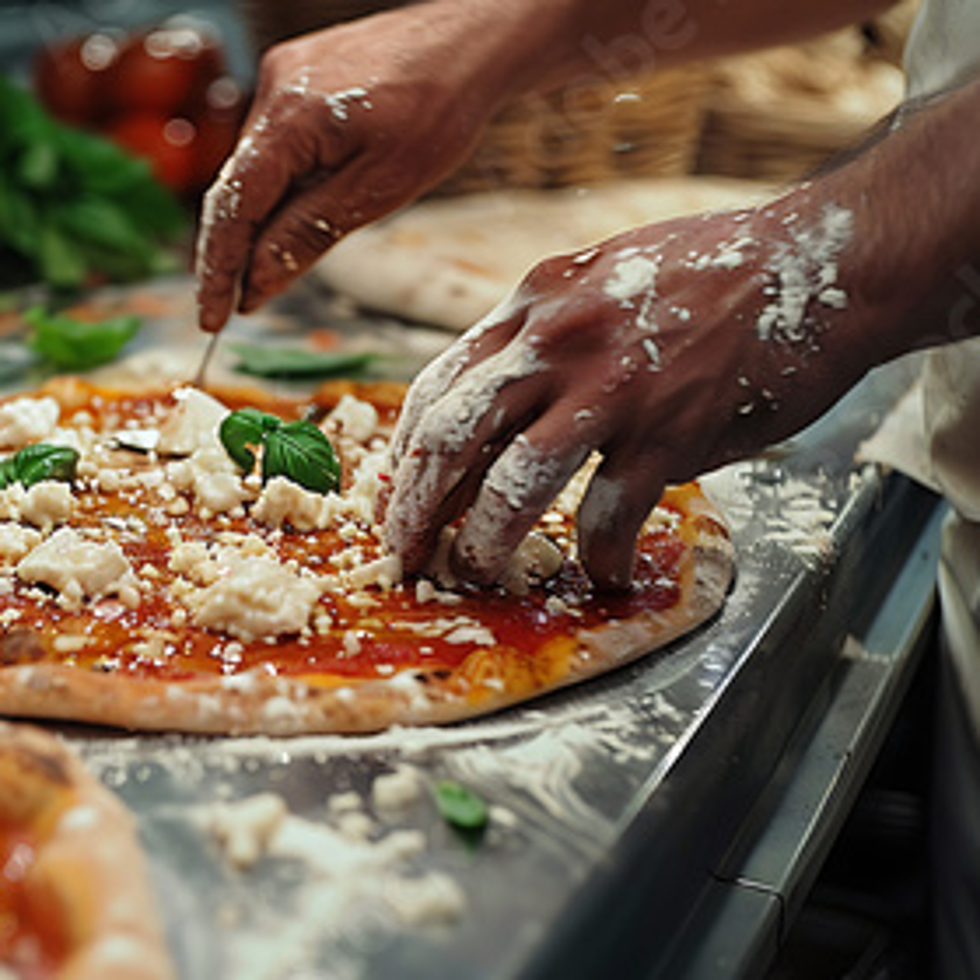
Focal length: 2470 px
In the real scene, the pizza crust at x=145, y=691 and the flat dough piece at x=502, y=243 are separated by 457 mm, point to point.
